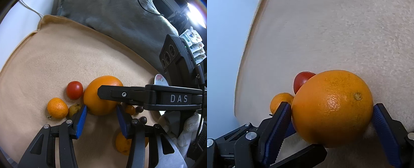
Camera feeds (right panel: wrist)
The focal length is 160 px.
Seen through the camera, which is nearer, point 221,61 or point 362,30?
point 362,30

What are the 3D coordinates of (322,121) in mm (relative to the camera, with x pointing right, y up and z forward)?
(7, -25, 100)

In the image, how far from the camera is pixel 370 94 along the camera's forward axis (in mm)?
110

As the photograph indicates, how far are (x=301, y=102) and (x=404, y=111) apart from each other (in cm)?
8.3

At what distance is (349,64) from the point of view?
0.147 meters

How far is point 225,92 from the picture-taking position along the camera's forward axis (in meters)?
0.353

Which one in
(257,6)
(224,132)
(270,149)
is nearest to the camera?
(270,149)

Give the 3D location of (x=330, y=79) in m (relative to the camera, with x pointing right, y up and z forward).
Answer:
(0.014, 0.003, 0.107)

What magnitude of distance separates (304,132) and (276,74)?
5.75 inches

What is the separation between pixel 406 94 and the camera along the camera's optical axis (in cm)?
10.7

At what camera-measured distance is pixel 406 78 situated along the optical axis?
0.349ft

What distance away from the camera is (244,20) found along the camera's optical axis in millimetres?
288

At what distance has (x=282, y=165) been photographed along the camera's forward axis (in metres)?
0.099

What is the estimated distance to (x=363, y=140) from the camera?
13.6cm

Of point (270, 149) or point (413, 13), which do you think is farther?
point (413, 13)

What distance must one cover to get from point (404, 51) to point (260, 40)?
26.0cm

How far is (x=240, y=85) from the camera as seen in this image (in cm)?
35.6

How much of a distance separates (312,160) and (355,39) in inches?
4.52

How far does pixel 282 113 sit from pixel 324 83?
3.6cm

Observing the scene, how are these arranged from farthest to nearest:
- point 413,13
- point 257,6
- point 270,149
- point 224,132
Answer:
1. point 224,132
2. point 257,6
3. point 413,13
4. point 270,149

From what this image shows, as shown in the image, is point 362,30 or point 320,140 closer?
point 320,140

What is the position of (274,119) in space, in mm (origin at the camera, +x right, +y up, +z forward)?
(-24, -23, 98)

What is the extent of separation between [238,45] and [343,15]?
25.6 centimetres
